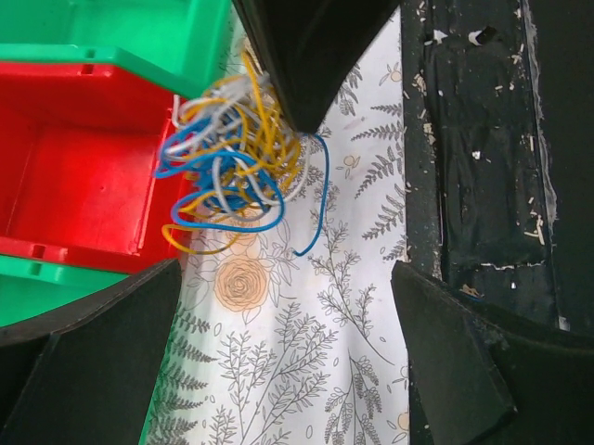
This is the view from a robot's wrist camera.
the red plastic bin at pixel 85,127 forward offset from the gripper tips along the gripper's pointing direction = 6.8 in
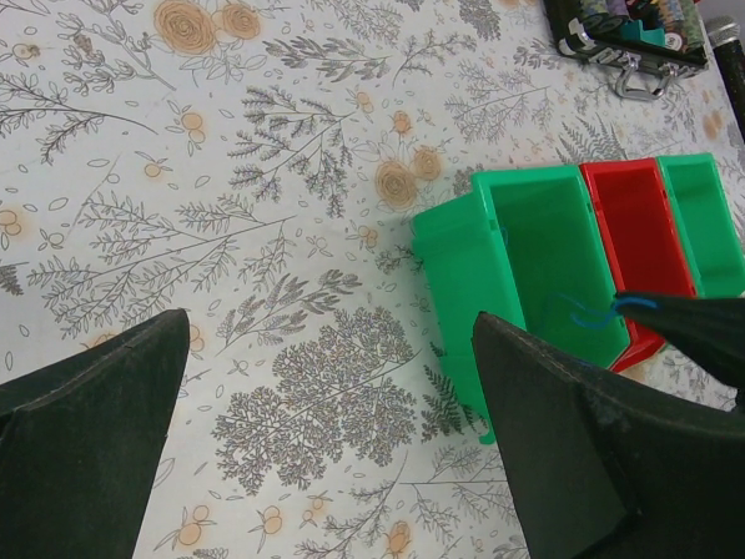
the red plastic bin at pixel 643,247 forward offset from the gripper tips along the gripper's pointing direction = 8.5 in
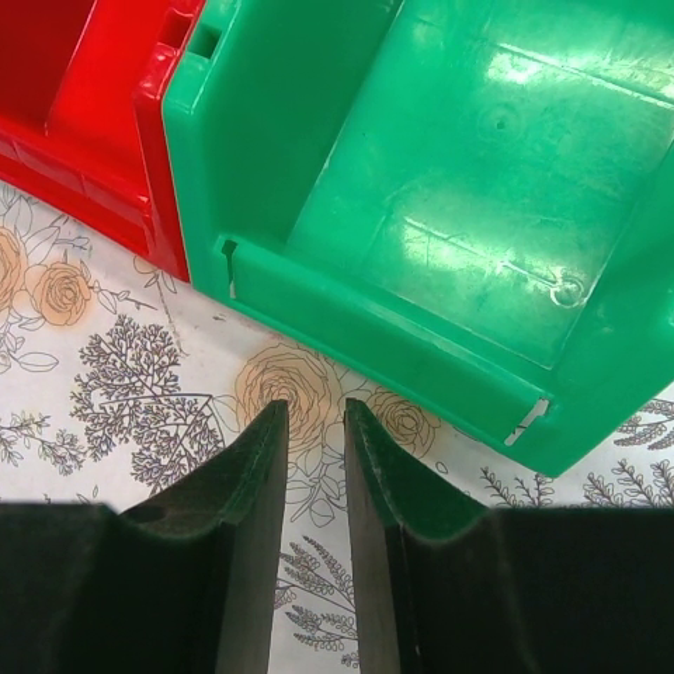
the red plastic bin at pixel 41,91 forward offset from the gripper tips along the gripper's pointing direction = 5.3 in
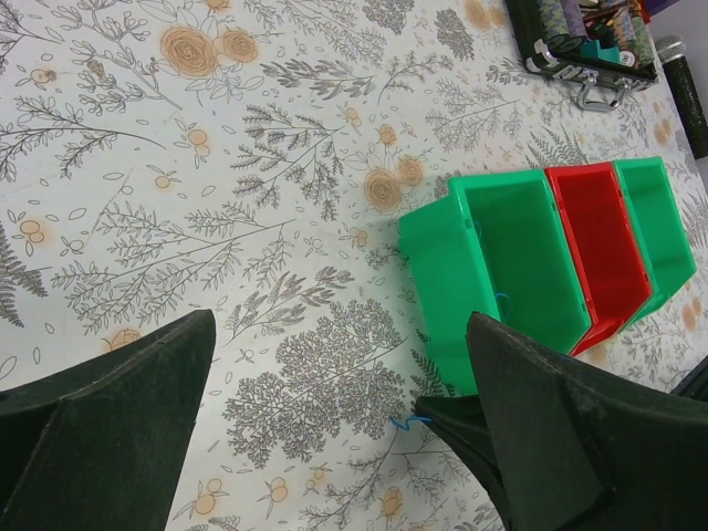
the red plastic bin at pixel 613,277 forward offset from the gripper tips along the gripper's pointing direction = 7.9 in
